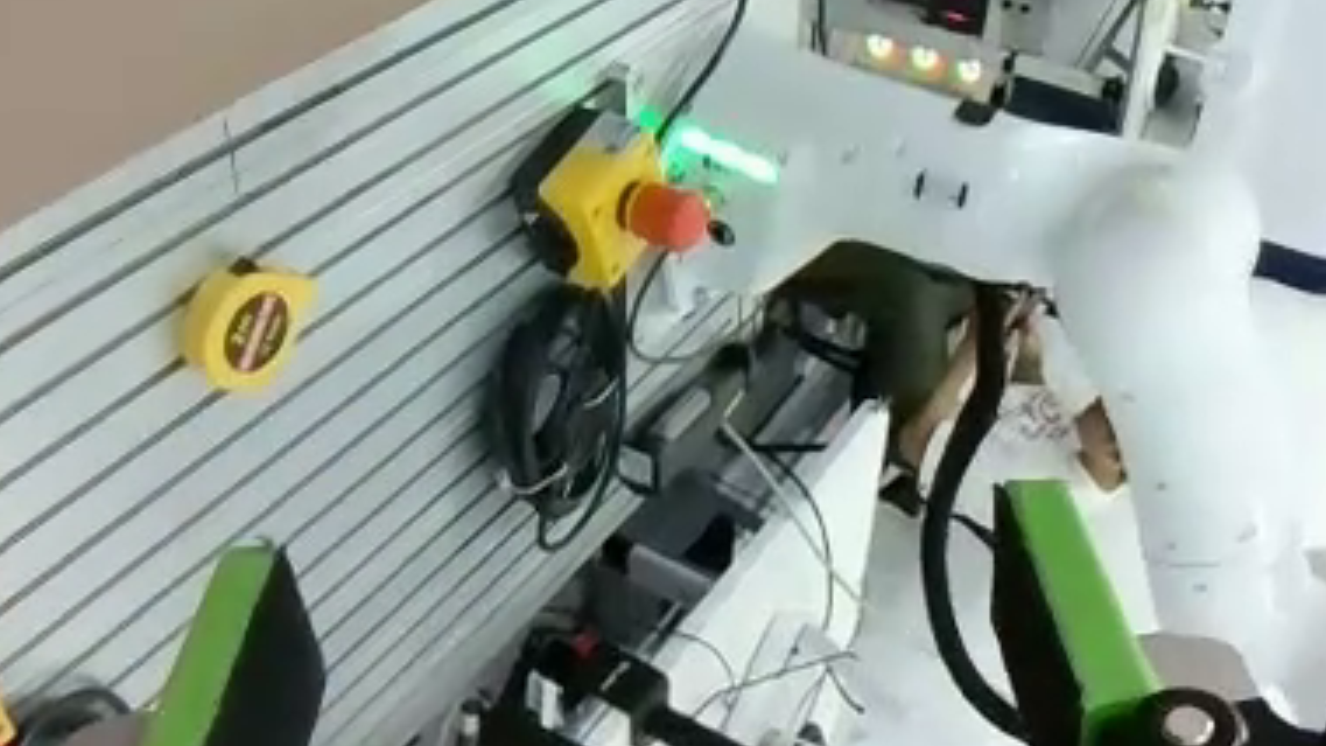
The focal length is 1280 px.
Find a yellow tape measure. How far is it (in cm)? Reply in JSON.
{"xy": [250, 323], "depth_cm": 56.7}
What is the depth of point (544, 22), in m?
0.730
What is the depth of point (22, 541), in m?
0.505
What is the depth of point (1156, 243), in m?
0.707
